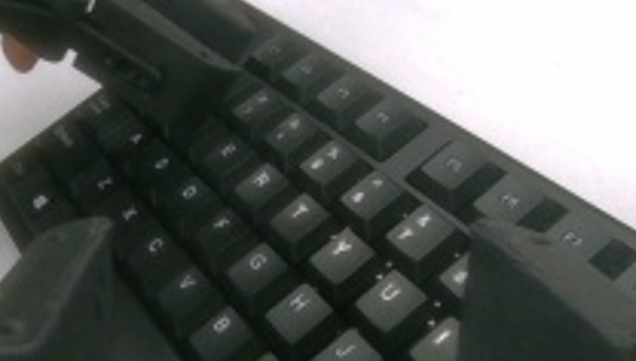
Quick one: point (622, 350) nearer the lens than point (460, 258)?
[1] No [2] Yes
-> [2]
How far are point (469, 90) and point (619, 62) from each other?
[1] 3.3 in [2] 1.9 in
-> [2]
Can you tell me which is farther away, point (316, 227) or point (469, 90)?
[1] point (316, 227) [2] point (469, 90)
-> [2]
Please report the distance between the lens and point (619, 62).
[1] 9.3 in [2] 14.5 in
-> [1]
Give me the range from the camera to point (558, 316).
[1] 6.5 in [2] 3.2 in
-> [2]
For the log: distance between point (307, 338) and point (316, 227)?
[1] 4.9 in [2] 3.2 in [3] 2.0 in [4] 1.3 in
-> [4]
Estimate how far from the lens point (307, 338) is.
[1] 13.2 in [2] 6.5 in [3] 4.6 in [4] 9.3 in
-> [2]
